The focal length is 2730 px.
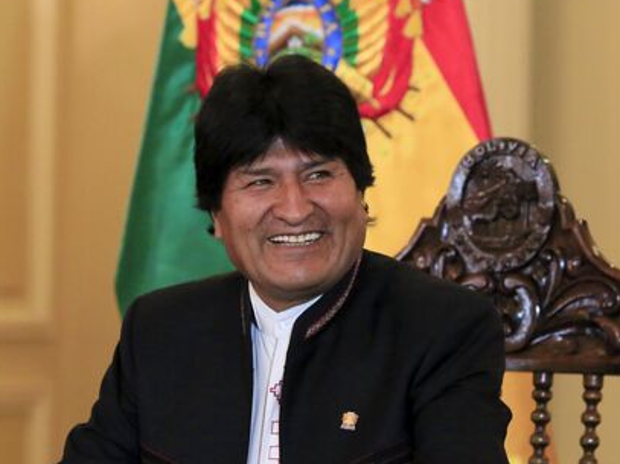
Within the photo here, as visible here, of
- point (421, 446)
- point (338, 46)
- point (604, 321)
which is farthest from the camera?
point (338, 46)

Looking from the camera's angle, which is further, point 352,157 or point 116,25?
point 116,25

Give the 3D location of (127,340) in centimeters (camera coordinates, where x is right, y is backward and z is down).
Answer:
(-27, -405, 16)

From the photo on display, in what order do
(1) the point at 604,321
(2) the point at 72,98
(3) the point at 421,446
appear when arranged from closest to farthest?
(3) the point at 421,446 → (1) the point at 604,321 → (2) the point at 72,98

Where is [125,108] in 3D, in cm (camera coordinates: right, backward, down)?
(-56, -823, -37)

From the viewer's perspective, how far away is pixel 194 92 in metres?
6.95

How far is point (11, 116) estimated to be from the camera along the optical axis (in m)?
7.97

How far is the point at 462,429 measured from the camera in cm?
346

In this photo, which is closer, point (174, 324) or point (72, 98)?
point (174, 324)

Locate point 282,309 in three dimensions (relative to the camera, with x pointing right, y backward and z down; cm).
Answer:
(-4, -390, 11)

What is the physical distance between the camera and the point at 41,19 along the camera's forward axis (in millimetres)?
8007

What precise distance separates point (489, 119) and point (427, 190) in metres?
0.39

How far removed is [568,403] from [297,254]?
349 centimetres

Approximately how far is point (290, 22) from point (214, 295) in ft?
8.98

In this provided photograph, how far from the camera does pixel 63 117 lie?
8.15 m

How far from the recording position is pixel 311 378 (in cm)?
373

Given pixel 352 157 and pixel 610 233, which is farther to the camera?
pixel 610 233

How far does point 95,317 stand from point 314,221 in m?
4.61

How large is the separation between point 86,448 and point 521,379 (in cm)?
199

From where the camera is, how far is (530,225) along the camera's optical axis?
14.2ft

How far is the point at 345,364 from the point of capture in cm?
374

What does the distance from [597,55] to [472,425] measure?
3694 millimetres

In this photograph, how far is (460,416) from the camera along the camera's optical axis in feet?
11.5
